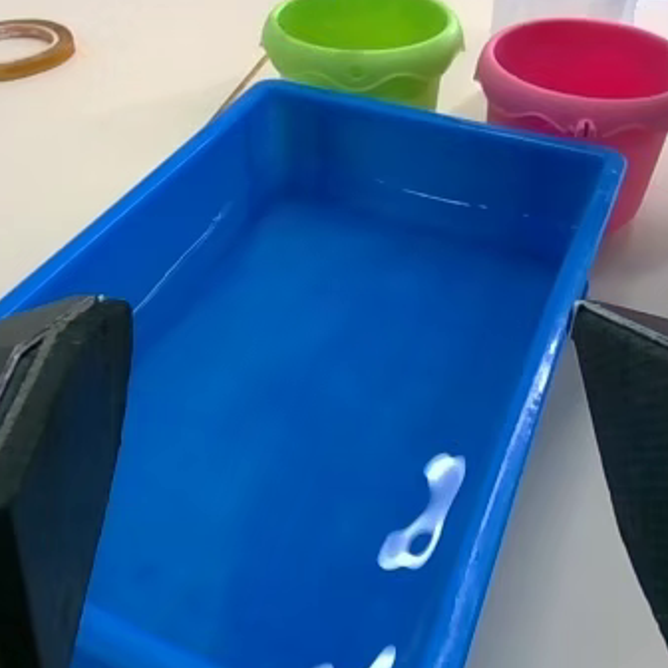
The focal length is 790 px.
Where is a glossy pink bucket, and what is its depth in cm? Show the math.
Position in the image: (607, 82)
Opposite edges: (518, 26), (659, 152)
Size in pixels = √((659 - 518)² + (152 - 26)²) = 189 px
Actual size ≈ 9.6 cm
Distance = focal length × actual size / size in pixels = 790 × 9.6 / 189 = 40.1 cm
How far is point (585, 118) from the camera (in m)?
0.344
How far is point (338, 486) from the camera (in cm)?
26.8
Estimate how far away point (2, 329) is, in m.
0.077
